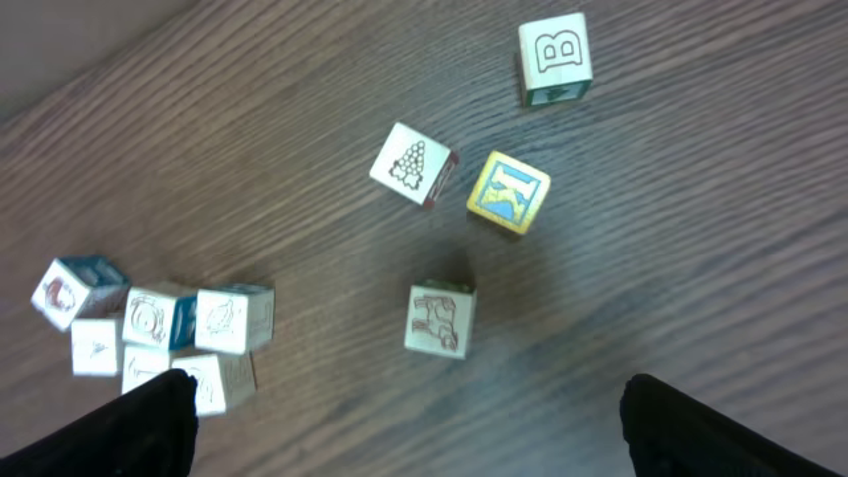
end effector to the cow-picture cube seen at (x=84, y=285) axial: 13.9 cm
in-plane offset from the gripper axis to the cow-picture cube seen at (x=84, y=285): 19.6 cm to the left, then 5.7 cm down
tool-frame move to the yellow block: 4.1 cm to the right, then 1.0 cm up, then 11.8 cm forward
